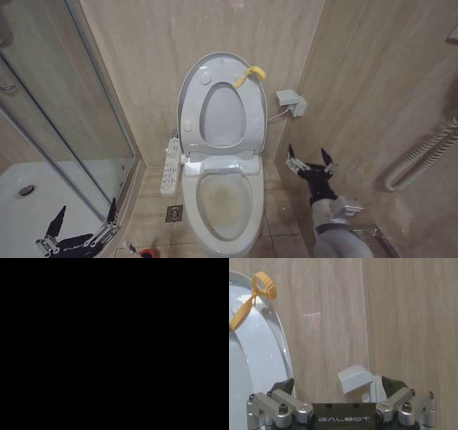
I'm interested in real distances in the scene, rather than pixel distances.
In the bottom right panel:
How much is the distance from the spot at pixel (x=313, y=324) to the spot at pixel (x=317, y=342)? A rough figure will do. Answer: 6 centimetres
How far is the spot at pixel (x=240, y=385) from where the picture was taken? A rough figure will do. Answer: 42 centimetres
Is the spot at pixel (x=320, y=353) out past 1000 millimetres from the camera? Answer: no
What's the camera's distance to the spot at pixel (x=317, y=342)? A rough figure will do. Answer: 73 centimetres
